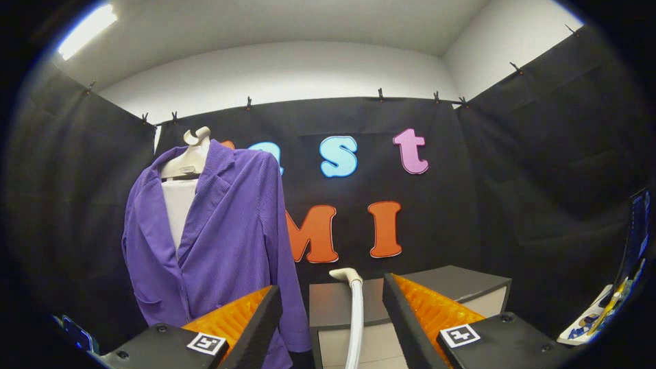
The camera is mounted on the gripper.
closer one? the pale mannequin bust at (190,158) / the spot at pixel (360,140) The pale mannequin bust at (190,158) is closer to the camera.
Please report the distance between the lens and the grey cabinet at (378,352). Roughly 0.350 meters.
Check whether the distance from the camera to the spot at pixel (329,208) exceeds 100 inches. nope
